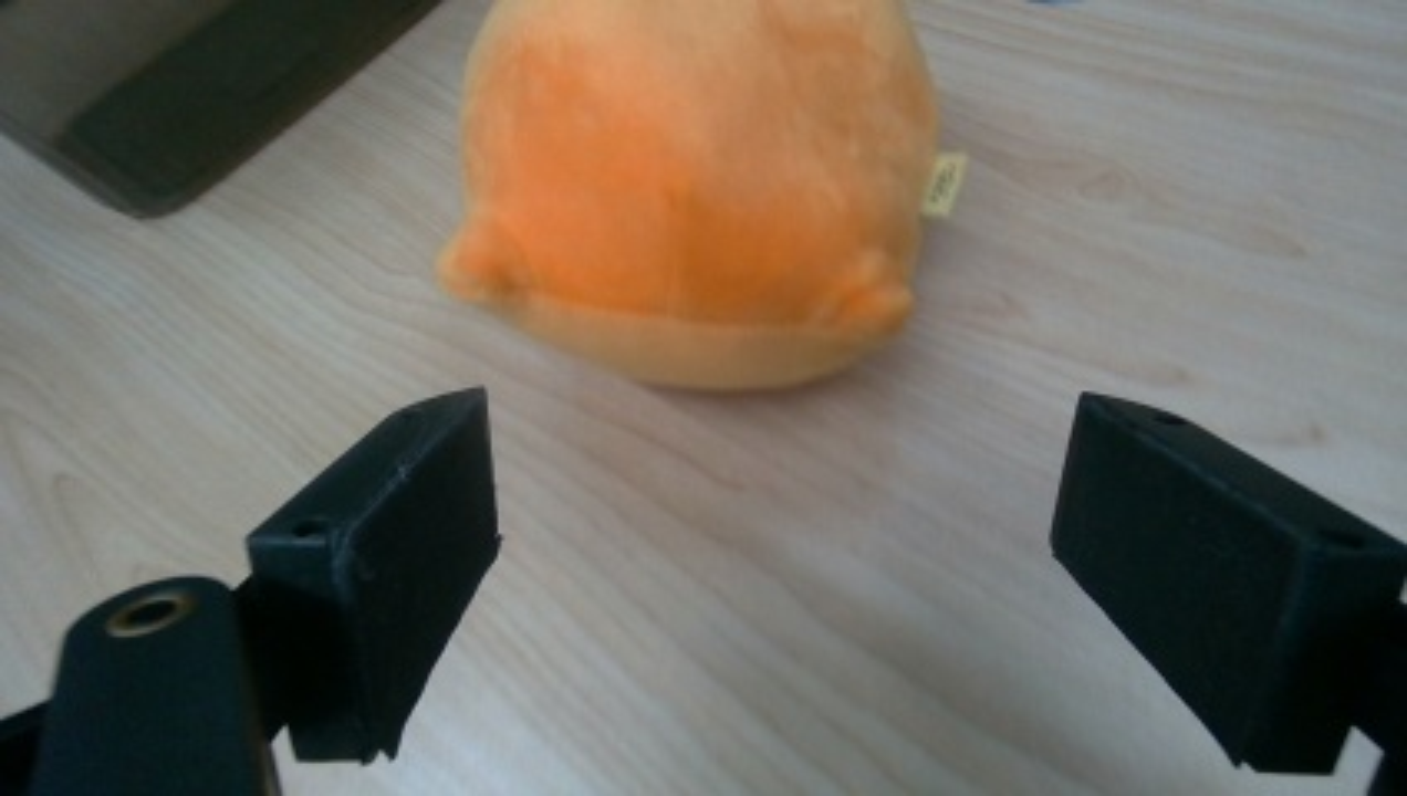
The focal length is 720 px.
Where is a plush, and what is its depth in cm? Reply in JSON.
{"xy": [701, 134], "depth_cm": 15.1}
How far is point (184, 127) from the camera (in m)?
0.341
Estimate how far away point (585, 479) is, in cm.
21.7
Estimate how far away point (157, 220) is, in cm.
31.3
